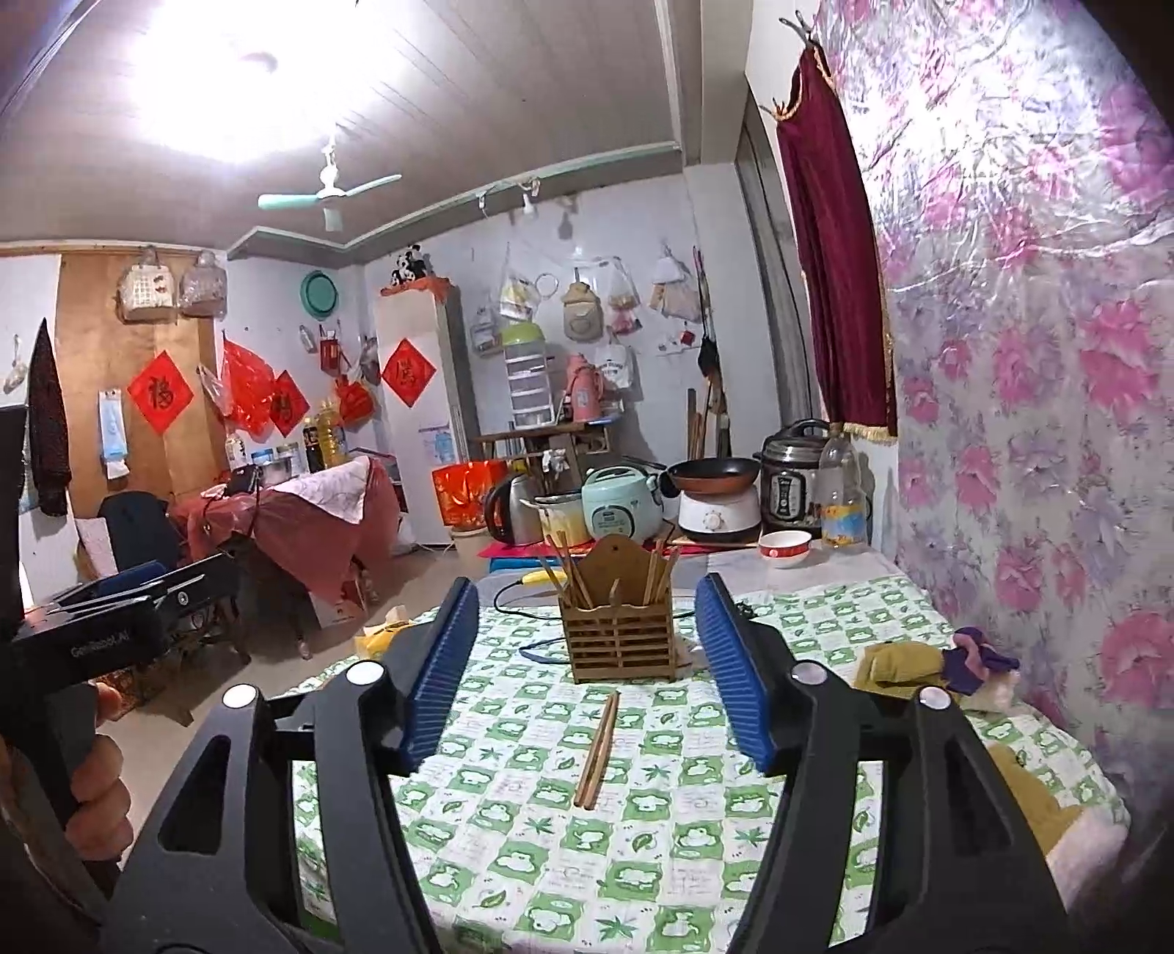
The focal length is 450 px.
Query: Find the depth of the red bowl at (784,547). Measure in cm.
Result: 88.1 cm
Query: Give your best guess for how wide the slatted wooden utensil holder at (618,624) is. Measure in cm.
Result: 14.7 cm
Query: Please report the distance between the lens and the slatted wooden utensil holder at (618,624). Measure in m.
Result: 0.566 m
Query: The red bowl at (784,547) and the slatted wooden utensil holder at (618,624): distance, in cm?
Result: 49.0 cm
